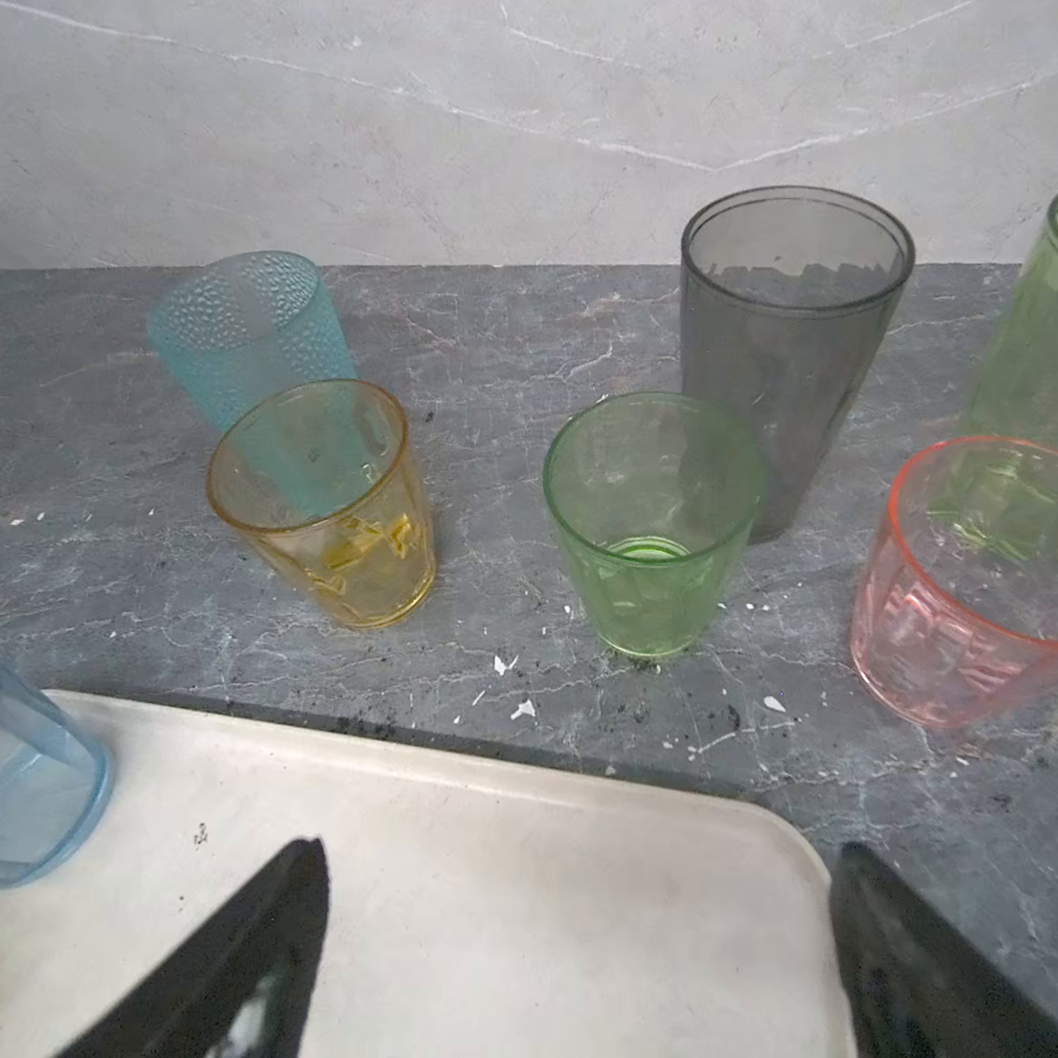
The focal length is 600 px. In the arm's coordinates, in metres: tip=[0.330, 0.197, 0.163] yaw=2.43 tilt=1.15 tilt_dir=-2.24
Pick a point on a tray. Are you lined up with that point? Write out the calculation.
Tray: at (558, 912)
Going straight down, the gripper lands at: (606, 965)
Error right in the image ≈ -0.017 m
Error up in the image ≈ 0.015 m
Image right, in the arm's axes = (cos(yaw), sin(yaw)) = (cos(2.43), sin(2.43)) = (-0.757, 0.653)
Image up, in the arm's axes = (-sin(yaw), cos(yaw)) = (-0.653, -0.757)
Move = error right × image right + error up × image up = -0.017 × (-0.757, 0.653) + 0.015 × (-0.653, -0.757) = (0.003, -0.022) m
New position = tip + move = (0.330, 0.197) + (0.003, -0.022) = (0.333, 0.175) m
Length of the move = √(0.003² + (-0.022)²) = 0.022 m
Lined up (within 0.02 m)? 0.022 ≥ 0.02, so no
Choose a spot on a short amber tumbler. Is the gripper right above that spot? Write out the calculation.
Short amber tumbler: at (316, 487)
Going straight down, the gripper lands at: (606, 965)
Error right in the image ≈ -0.138 m
Error up in the image ≈ 0.185 m
Image right, in the arm's axes = (cos(yaw), sin(yaw)) = (cos(2.43), sin(2.43)) = (-0.757, 0.653)
Image up, in the arm's axes = (-sin(yaw), cos(yaw)) = (-0.653, -0.757)
Move = error right × image right + error up × image up = -0.138 × (-0.757, 0.653) + 0.185 × (-0.653, -0.757) = (-0.016, -0.230) m
New position = tip + move = (0.330, 0.197) + (-0.016, -0.230) = (0.314, -0.033) m
Length of the move = √((-0.016)² + (-0.230)²) = 0.231 m
Lined up (within 0.02 m)? 0.231 ≥ 0.02, so no
